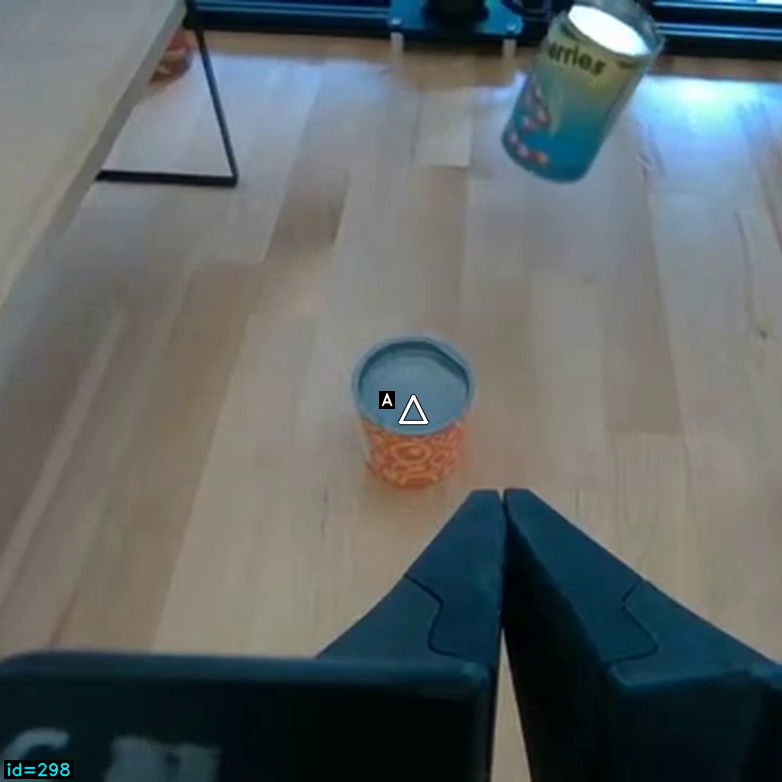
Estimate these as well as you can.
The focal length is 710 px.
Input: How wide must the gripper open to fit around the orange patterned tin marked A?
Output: I'd say 5.7 centimetres.
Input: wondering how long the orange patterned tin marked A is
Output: Best guess, 8.4 centimetres.
